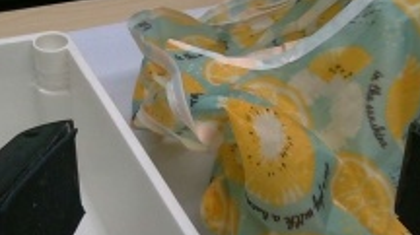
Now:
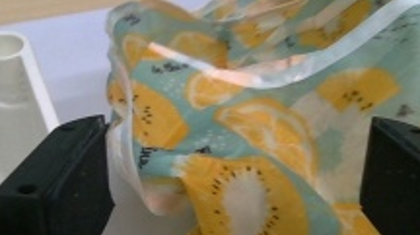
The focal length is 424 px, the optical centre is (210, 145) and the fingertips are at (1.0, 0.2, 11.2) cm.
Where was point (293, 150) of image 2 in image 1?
[293, 115]
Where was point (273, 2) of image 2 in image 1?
[261, 10]
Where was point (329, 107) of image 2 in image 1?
[319, 80]
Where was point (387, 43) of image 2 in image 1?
[360, 26]
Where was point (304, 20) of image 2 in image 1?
[288, 24]
